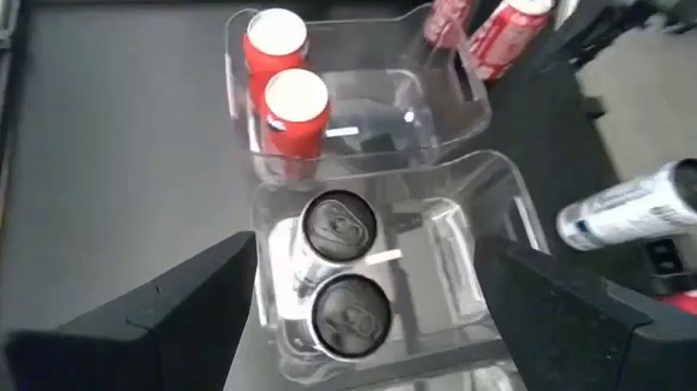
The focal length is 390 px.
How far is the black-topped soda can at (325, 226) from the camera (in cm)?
27.9
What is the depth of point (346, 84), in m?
0.515
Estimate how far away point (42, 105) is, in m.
0.450
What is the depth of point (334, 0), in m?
0.564
